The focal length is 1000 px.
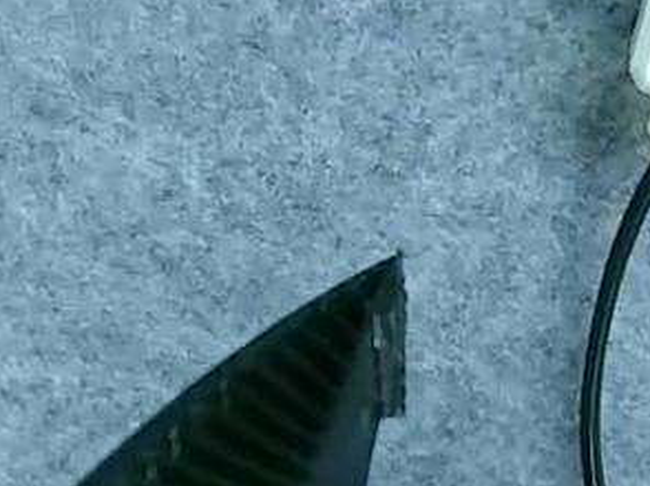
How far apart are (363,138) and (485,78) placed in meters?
0.023

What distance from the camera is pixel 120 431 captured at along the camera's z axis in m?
0.202

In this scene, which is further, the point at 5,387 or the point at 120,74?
the point at 5,387

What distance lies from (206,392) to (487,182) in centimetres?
7.7

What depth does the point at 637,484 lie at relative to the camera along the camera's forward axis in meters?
0.181

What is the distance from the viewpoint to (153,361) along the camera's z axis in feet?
0.638

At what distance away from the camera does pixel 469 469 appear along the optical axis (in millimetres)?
187

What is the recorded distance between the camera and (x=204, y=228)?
183 millimetres

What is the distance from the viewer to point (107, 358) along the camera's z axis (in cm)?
19.6

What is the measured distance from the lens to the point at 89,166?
7.24 inches

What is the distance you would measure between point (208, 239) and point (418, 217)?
0.038m

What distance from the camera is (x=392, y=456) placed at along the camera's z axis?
0.623 ft

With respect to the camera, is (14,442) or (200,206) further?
(14,442)

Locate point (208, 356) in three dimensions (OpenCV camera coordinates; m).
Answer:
(-0.021, 0.021, 0.192)

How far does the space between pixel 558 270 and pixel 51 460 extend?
4.15 inches

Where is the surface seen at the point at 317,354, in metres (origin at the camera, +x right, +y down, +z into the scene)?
(-0.001, 0.012, 0.115)

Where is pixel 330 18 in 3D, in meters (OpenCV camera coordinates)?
(0.001, -0.037, 0.165)

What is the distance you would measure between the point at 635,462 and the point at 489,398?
2.9cm

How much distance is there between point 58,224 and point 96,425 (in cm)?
4.0

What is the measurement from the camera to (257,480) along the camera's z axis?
0.320ft

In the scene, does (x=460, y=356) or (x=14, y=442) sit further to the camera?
(x=14, y=442)
